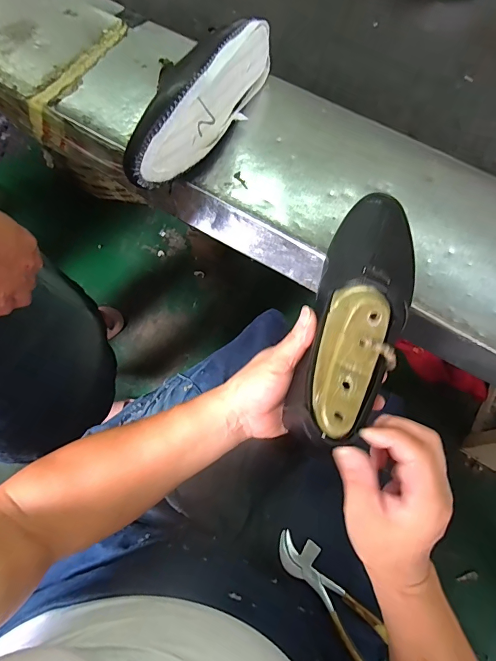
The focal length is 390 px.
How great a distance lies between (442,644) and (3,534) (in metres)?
0.337

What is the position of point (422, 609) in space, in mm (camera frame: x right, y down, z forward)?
(129, 206, 286)

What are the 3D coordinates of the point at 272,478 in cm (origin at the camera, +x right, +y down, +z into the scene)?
(3.6, 22.1, 57.8)

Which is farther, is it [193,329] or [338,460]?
[193,329]

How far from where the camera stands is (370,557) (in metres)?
0.297

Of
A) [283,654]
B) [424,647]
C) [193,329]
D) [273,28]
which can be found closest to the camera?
[424,647]

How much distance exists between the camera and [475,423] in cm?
101.2

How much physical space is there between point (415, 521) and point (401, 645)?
0.348ft

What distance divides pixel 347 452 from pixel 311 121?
0.439 metres

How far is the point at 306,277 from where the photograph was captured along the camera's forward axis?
0.469 meters

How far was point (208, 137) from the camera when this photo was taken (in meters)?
0.477

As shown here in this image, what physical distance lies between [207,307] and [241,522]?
749mm

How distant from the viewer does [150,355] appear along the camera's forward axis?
1.143 metres

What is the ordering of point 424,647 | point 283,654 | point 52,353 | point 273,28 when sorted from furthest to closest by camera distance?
1. point 273,28
2. point 52,353
3. point 283,654
4. point 424,647

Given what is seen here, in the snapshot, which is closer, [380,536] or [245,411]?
[380,536]

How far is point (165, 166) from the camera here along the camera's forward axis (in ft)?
1.477

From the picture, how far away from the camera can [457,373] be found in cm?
105.2

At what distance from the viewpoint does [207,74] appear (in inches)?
17.00

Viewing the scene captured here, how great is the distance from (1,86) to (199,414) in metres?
0.568

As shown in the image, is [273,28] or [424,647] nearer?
[424,647]

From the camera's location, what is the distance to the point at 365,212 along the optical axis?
0.410 metres

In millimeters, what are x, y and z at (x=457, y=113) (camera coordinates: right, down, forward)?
(318, -330, 589)

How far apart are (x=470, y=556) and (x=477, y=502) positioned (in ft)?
0.420
